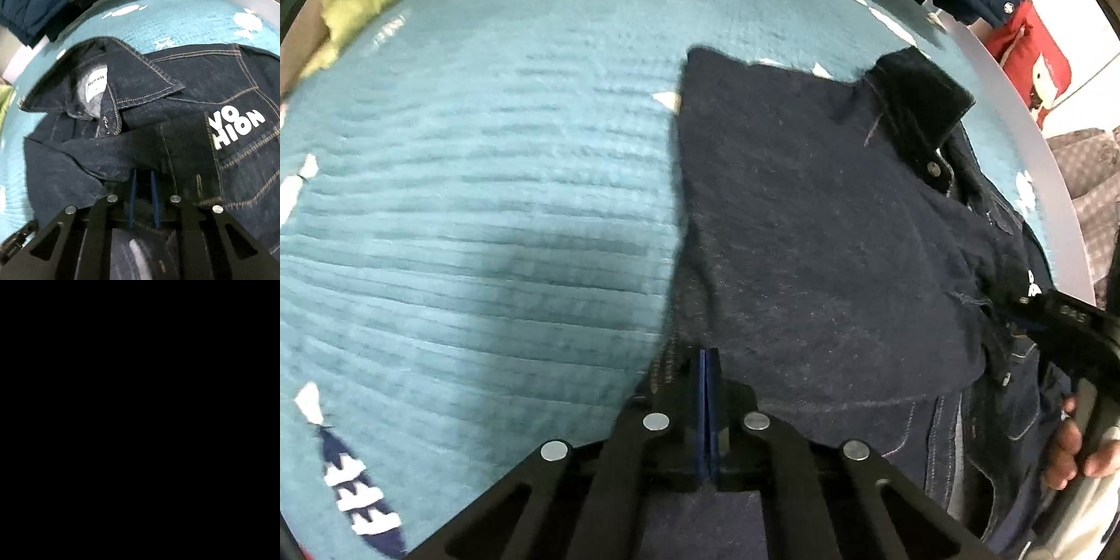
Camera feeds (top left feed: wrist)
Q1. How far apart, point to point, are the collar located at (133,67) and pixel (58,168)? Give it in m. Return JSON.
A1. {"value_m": 0.182}

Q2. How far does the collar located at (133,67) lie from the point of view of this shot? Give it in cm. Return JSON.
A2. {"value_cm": 15.9}

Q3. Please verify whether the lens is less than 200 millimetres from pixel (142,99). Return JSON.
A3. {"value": true}

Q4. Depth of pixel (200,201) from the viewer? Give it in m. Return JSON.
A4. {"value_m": 0.102}

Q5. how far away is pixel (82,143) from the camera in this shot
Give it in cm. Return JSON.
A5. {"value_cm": 16.5}

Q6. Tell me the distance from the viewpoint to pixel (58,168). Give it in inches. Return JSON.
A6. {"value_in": 7.1}

